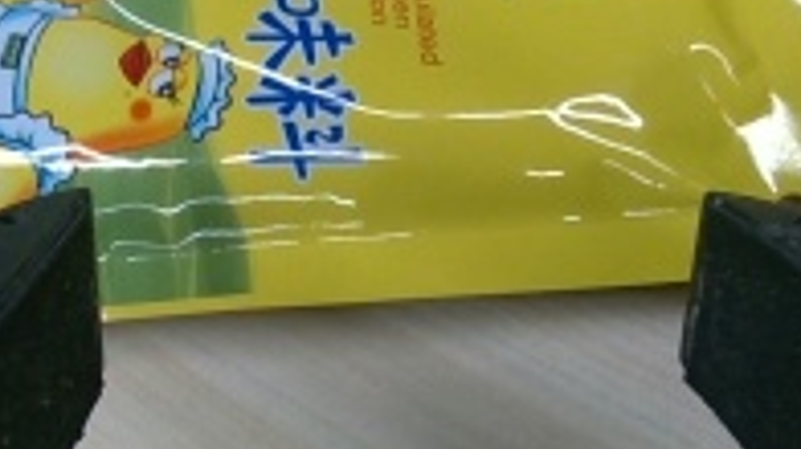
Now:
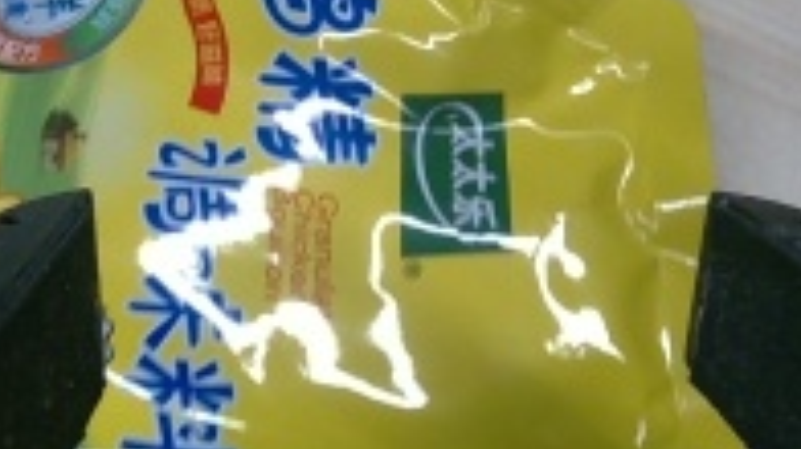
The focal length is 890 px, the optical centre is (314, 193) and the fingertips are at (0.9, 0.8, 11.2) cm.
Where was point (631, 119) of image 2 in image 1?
out of view
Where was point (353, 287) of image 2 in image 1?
[453, 10]
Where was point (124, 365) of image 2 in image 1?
[248, 86]
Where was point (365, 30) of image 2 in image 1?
out of view
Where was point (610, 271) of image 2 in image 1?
out of view
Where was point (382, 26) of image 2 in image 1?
out of view
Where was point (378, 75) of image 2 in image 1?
out of view
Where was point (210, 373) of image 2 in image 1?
[330, 83]
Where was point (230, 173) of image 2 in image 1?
out of view
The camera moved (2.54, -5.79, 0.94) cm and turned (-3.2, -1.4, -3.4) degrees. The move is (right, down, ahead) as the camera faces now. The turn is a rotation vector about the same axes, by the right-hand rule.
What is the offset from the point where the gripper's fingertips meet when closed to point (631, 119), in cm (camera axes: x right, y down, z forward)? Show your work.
Same point in image 1: out of view, so can't triangulate
Estimated depth ≈ 15.6 cm
Right of the camera = (x − centre x) × depth / focal length = (631 − 314) × 15.6 / 890 = 5.6 cm
Down from the camera = (y − centre y) × depth / focal length = (119 − 193) × 15.6 / 890 = -1.3 cm
From the fingertips = (right, down, depth) − fingertips = (5.6, -1.3, 15.6) − (0.9, 0.8, 11.2) = (4.7, -2.1, 4.4) cm
Would the fingertips close on that exact spot? no
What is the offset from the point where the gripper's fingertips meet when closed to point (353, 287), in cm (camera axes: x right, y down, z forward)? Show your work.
Same point in image 1: (453, 10)
Lens distortion: small
With the camera's turn undone = (453, 10) rotated by (3.2, 1.4, 3.4) degrees = (490, -34)
Disparity in y = -34 − 287 = -321 px
Pixels from centre = -34 − 193 = -227 px
Depth = (focal length × move down − pixels from centre × move ahead) / disparity = (890 × (-5.79) − (-227) × 0.94) / (-321) = (-5153.1 − (-213.38)) / (-321) = -4939.72 / (-321) = 15.4 cm
Right of the camera = (x − centre x) × depth / focal length = (353 − 314) × 15.4 / 890 = 0.7 cm
Down from the camera = (y − centre y) × depth / focal length = (287 − 193) × 15.4 / 890 = 1.6 cm
From the fingertips = (right, down, depth) − fingertips = (0.7, 1.6, 15.4) − (0.9, 0.8, 11.2) = (-0.2, 0.8, 4.2) cm
Would the fingertips close on that exact spot? no
